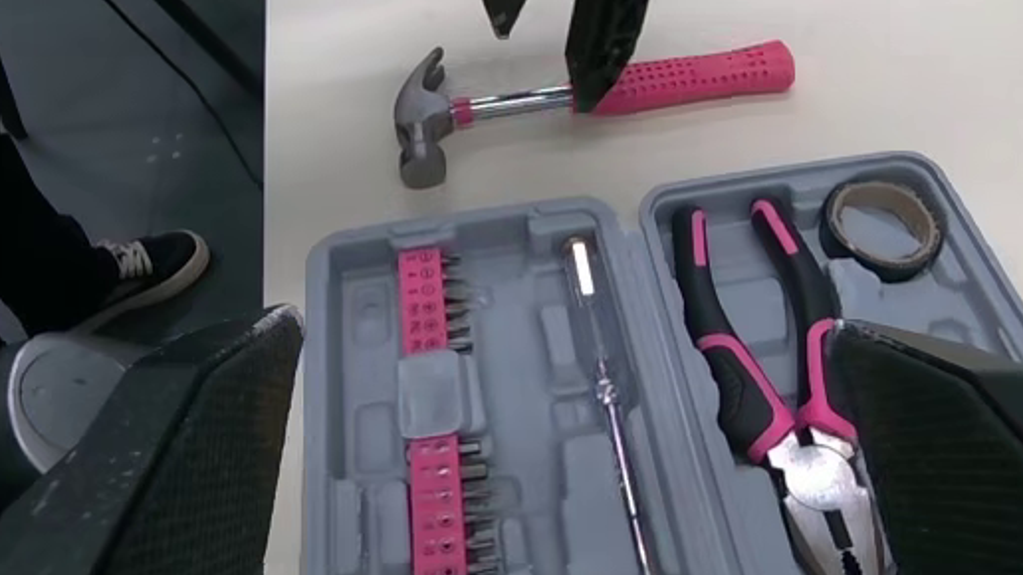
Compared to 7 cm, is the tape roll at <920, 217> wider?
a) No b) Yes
a) No
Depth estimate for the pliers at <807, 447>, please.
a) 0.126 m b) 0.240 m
b) 0.240 m
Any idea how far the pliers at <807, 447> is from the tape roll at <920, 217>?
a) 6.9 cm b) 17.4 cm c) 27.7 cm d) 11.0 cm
d) 11.0 cm
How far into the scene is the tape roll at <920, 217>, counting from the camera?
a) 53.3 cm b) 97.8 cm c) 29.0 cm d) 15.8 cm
c) 29.0 cm
